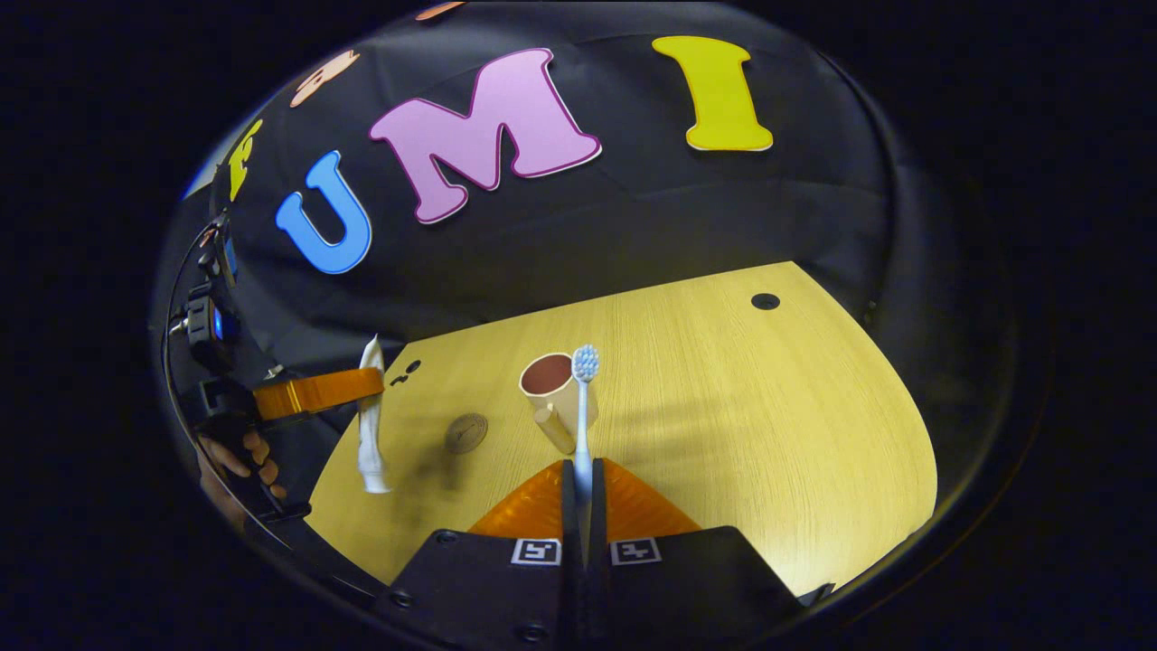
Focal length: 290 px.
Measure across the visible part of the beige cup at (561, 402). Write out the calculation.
Physical span: about 5.3 cm
Opposite edges: (534, 409), (578, 398)
Span in the image = sqrt((578 - 534)^2 + (409 - 398)^2) = 45 px
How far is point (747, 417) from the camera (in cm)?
30.5
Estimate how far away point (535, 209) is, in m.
0.484
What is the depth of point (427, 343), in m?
0.798
